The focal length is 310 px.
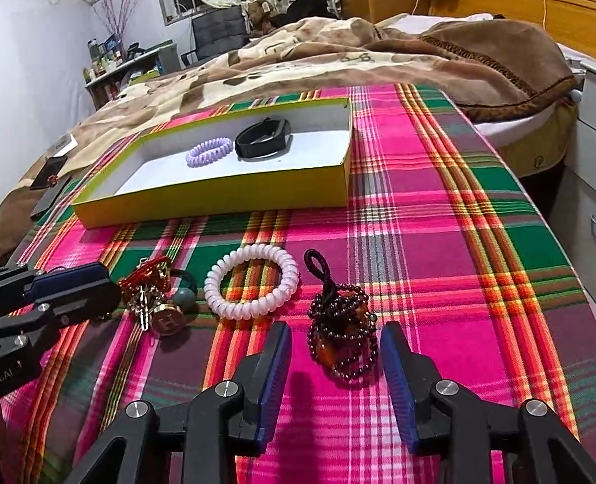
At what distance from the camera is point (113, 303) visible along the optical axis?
5.84 inches

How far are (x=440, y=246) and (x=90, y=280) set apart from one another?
216 millimetres

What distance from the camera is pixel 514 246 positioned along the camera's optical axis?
152mm

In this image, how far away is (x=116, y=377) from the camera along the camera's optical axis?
0.466 feet

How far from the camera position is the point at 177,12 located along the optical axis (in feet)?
6.504

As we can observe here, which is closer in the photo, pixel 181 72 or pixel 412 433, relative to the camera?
pixel 412 433

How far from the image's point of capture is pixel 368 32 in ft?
3.598

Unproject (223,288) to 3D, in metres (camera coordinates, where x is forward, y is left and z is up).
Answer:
(0.178, 0.045, -0.027)

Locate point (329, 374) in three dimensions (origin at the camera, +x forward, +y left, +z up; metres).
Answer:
(0.126, -0.013, -0.059)

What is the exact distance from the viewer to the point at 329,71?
72.2 centimetres

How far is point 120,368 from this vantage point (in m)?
0.146

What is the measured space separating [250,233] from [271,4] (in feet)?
8.577

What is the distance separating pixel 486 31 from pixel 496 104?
326mm

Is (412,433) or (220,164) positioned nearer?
(412,433)

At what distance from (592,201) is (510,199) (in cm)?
66.6

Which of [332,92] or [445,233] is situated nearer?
[445,233]

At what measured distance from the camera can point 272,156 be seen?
28.2 centimetres
